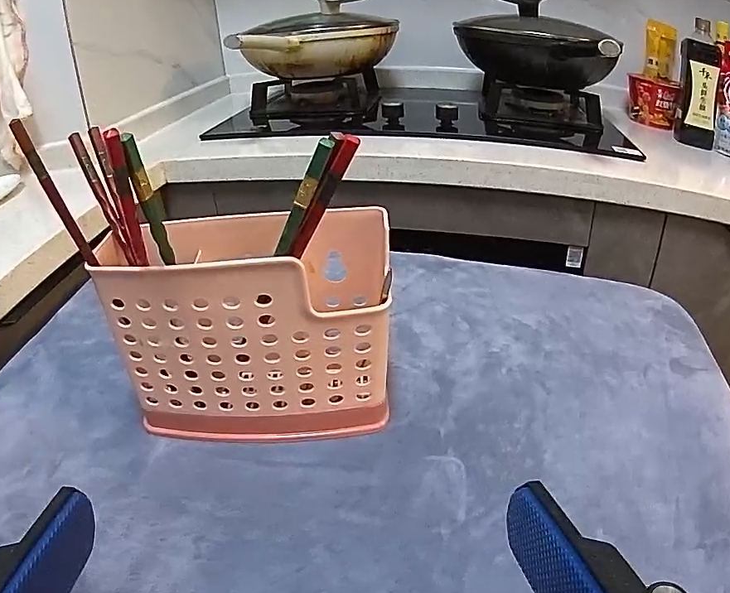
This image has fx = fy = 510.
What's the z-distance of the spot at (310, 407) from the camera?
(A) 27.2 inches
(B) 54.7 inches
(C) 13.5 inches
(C)
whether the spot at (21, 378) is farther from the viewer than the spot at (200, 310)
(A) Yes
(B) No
(A)
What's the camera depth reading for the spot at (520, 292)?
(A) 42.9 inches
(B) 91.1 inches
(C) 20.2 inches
(C)
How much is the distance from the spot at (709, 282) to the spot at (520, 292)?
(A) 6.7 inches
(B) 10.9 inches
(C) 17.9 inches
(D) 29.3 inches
(C)
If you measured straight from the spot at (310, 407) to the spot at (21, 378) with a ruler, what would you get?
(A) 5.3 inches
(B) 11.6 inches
(B)
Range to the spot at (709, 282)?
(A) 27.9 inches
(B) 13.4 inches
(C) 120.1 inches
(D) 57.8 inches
(A)
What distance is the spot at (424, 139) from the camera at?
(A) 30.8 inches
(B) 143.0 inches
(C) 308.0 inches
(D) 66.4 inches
(A)
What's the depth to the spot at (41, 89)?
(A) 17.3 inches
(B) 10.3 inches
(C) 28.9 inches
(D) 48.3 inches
(C)
